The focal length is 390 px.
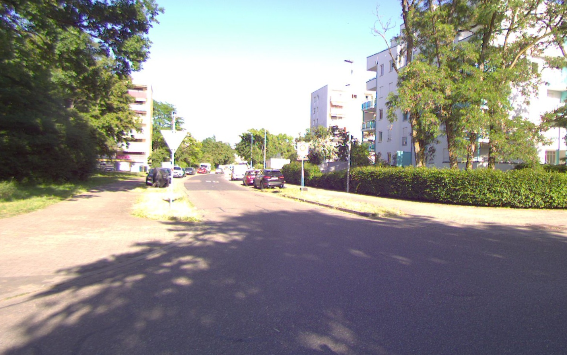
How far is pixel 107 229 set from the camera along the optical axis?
32.2 ft

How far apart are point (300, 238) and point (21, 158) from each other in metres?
22.0

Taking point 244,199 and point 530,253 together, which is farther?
point 244,199

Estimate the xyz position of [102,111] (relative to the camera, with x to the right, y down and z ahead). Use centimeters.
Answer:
(-2090, -738, 4795)

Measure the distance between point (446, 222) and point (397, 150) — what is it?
32.5m

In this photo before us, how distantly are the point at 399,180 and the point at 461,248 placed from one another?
13.0 meters

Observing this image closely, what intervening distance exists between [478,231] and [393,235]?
274cm

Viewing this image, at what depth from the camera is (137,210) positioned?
12527 millimetres

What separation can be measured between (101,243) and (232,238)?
2591 millimetres

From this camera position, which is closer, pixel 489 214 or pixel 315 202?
pixel 489 214

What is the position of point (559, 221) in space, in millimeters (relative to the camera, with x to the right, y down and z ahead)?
(8863, 1356, 11752)

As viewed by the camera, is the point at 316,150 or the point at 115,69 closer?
the point at 115,69

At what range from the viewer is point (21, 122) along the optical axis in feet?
85.0

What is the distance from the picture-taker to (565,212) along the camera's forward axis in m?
13.7

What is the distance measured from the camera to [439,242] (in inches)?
329

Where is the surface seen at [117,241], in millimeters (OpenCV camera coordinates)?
(-3418, 1281, 8557)

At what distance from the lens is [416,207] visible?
15654 millimetres

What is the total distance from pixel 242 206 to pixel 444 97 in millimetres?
12274

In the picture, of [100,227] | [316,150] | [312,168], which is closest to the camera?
[100,227]

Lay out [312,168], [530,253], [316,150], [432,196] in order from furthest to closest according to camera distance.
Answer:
1. [316,150]
2. [312,168]
3. [432,196]
4. [530,253]

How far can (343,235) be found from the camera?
9.15m

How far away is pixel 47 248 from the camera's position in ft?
25.3

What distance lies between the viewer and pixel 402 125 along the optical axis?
148 ft
